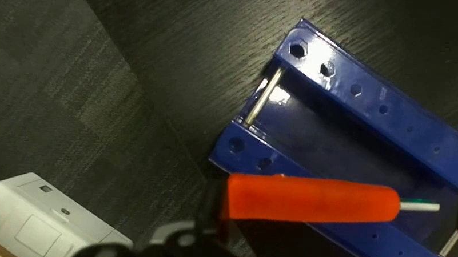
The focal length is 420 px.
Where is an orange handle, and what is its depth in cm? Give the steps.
Position in the image: (266, 197)
Opposite edges: (312, 222), (314, 179)
Apparent size = √((314 − 312)² + (222 − 179)²) = 43 px
Real size ≈ 1.9 cm
Depth = focal length × real size / apparent size = 420 × 1.9 / 43 = 18.6 cm
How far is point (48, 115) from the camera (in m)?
1.317
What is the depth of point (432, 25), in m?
0.340
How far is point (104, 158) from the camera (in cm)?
134.6
